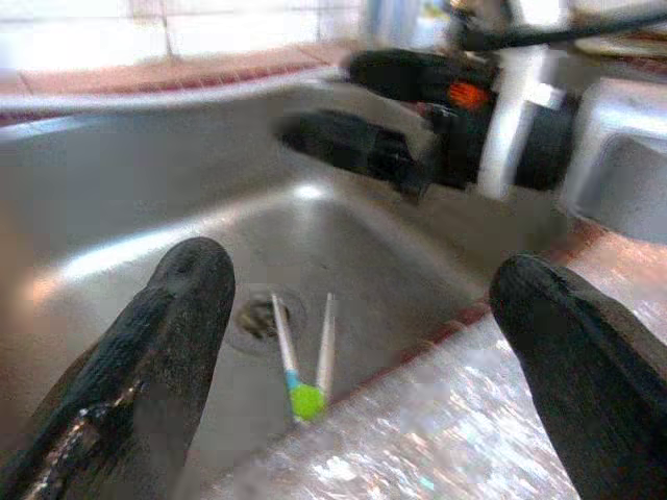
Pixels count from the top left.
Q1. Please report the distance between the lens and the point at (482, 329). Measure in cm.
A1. 15.8 centimetres

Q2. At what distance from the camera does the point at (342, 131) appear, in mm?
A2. 198 millimetres

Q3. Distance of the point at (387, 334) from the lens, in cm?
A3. 38.9 centimetres

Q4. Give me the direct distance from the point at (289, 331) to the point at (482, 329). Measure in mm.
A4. 252 millimetres

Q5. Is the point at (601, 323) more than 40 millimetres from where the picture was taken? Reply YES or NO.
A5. YES

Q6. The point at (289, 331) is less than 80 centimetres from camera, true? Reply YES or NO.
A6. YES

